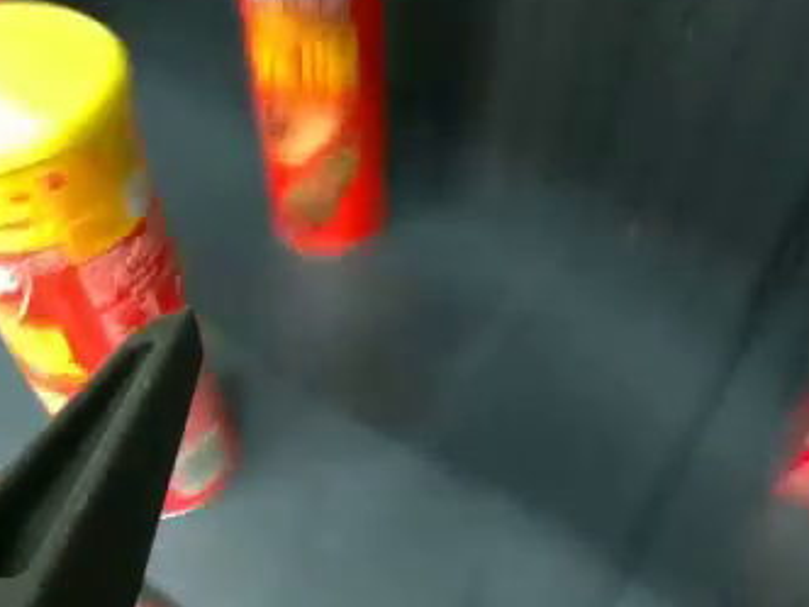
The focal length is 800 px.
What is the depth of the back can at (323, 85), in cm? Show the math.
Real size ≈ 6.8 cm
Edges: (252, 89), (386, 83)
Size in pixels = √((386 − 252)² + (89 − 83)²) = 134 px
Distance from the camera = focal length × real size ÷ size in pixels = 800 × 6.8 ÷ 134 = 40.6 cm
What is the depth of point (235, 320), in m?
0.434
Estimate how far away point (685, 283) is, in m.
0.463
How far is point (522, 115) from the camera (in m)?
0.461
